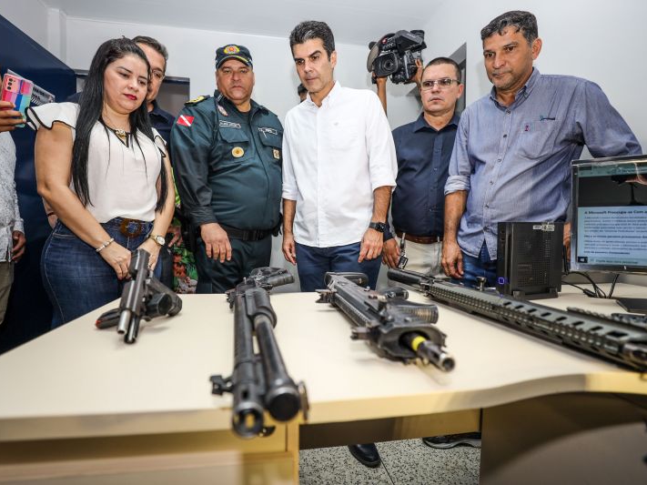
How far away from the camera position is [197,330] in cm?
94

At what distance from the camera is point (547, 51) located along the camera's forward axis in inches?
90.5

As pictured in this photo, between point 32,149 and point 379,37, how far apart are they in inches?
142

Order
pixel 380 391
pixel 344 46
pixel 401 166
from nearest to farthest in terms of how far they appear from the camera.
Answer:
pixel 380 391
pixel 401 166
pixel 344 46

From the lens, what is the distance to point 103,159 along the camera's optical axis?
4.69 feet

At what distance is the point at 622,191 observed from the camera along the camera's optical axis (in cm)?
128

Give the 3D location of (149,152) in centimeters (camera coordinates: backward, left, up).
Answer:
(-155, 77, 40)

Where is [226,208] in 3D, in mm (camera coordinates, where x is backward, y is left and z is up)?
(-2059, 566, 195)

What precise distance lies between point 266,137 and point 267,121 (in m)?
0.15

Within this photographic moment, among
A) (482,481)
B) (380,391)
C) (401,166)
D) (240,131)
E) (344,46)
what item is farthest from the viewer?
(344,46)

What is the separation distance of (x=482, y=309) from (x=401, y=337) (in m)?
0.44

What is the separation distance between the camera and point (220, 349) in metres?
0.81

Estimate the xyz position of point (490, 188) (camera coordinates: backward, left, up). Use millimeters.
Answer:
(-1849, -846, 273)

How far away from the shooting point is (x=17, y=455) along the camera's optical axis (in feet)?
1.99

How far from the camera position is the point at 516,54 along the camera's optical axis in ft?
5.80

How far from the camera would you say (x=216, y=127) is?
2100 mm

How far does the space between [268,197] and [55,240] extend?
1.07m

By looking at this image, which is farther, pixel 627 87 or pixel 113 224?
pixel 627 87

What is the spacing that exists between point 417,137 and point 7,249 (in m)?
2.77

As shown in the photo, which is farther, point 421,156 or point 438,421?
point 421,156

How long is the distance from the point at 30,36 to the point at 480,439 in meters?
4.74

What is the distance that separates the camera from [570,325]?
2.64ft

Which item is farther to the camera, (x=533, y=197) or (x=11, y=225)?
(x=11, y=225)
